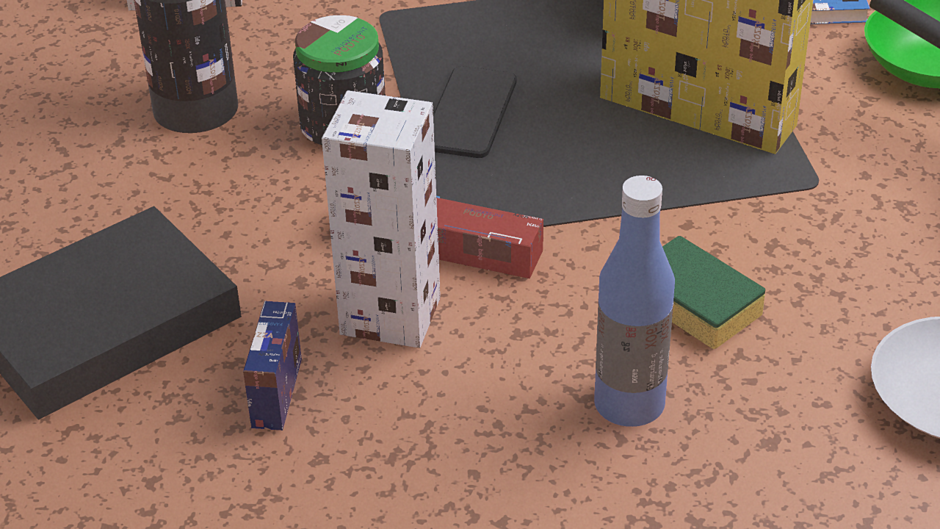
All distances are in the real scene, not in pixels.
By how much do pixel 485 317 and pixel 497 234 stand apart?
0.260ft

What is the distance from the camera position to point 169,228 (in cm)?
160.7

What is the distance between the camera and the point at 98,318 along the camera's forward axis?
59.73 inches

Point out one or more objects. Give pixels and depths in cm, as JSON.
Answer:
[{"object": "bottle", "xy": [634, 313], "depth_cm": 137.8}, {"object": "sponge", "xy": [710, 294], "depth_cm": 153.6}]

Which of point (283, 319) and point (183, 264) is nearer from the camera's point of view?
point (283, 319)

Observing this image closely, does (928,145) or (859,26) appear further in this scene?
(859,26)

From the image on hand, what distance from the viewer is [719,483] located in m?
1.413

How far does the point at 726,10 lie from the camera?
1661 mm

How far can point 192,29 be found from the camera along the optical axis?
1.702 meters

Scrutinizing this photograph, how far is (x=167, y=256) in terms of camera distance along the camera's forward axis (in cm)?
157.8

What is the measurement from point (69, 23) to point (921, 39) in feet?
3.042

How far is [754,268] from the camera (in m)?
1.609

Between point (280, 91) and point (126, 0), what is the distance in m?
0.260

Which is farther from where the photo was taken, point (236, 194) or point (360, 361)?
point (236, 194)

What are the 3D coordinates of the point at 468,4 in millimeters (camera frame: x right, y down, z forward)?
(-1, -289, 1947)

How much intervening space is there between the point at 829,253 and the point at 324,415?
49.8 centimetres

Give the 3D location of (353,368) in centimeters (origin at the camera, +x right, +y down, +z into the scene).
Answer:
(-10.1, 9.0, 152.0)

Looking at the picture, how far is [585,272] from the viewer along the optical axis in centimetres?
160.9
